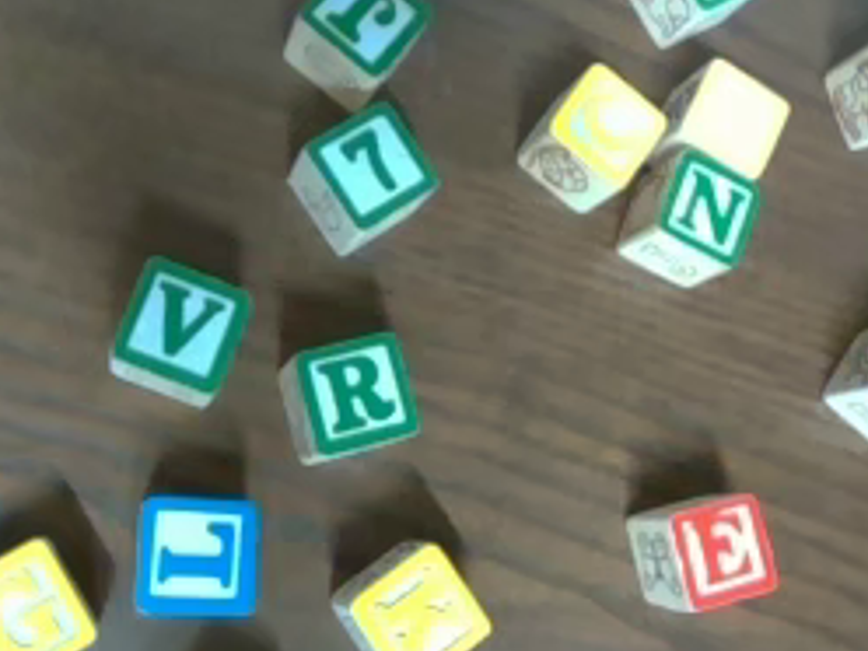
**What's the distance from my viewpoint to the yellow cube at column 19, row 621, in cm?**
About 28.3 cm.

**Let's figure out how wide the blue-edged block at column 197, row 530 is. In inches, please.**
Around 1.2 in across.

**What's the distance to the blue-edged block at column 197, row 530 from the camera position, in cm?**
About 29.8 cm.

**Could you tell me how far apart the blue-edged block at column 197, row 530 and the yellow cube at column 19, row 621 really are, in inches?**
I get 1.9 in.

